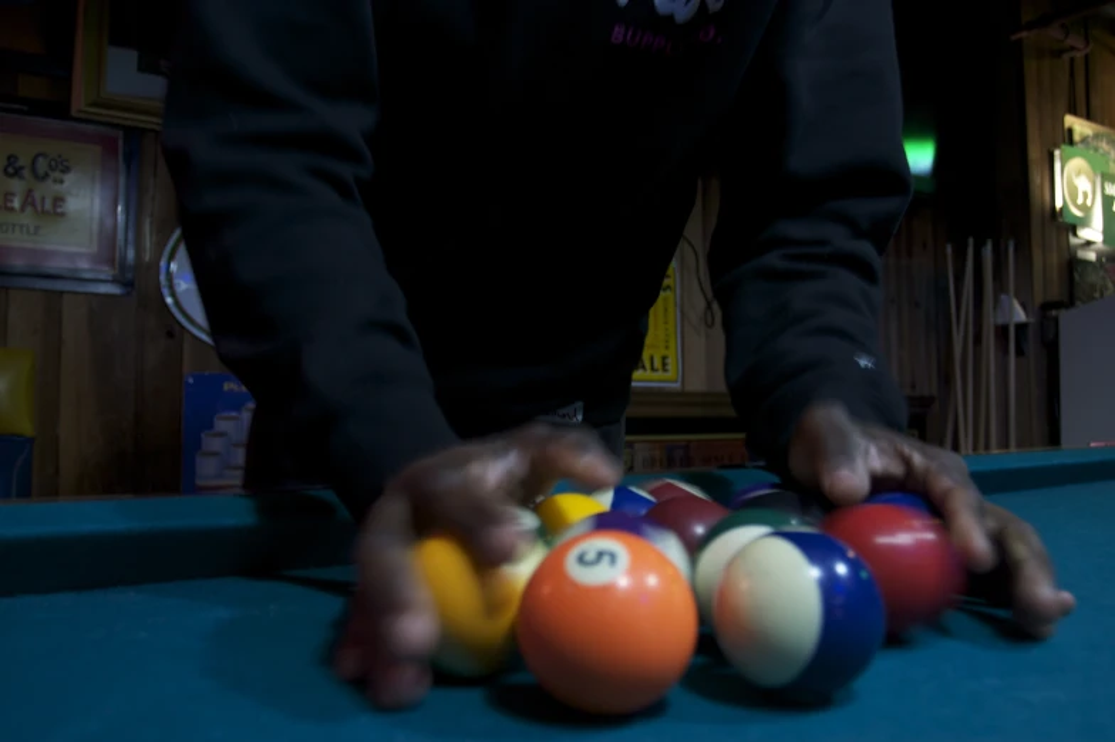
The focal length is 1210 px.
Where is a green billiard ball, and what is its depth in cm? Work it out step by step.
Pixel: (733, 545)
Edge pixels: (693, 586), (788, 511)
Span in the image = sqrt((788 - 693)^2 + (586 - 511)^2) = 121 px
Physical span ≈ 4.6 cm
Distance = focal length * physical span / span in the image = 1210 * 4.6 / 121 = 46.0 cm
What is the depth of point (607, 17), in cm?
61.2
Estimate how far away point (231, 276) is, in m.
0.487
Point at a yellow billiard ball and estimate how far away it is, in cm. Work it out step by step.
Pixel: (474, 604)
Edge pixels: (462, 545), (481, 677)
Span in the image = sqrt((481 - 462)^2 + (677 - 545)^2) = 133 px
Physical span ≈ 4.4 cm
Distance = focal length * physical span / span in the image = 1210 * 4.4 / 133 = 40.0 cm
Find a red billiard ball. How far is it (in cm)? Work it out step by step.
Pixel: (902, 559)
Edge pixels: (854, 508), (947, 609)
Span in the image = sqrt((947 - 854)^2 + (609 - 508)^2) = 137 px
Physical span ≈ 5.2 cm
Distance = focal length * physical span / span in the image = 1210 * 5.2 / 137 = 45.9 cm
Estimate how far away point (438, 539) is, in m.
0.403
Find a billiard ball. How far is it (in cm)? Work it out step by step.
Pixel: (607, 624)
Edge pixels: (592, 532), (622, 714)
Span in the image = sqrt((622 - 592)^2 + (714 - 532)^2) = 184 px
Physical span ≈ 5.7 cm
Distance = focal length * physical span / span in the image = 1210 * 5.7 / 184 = 37.5 cm
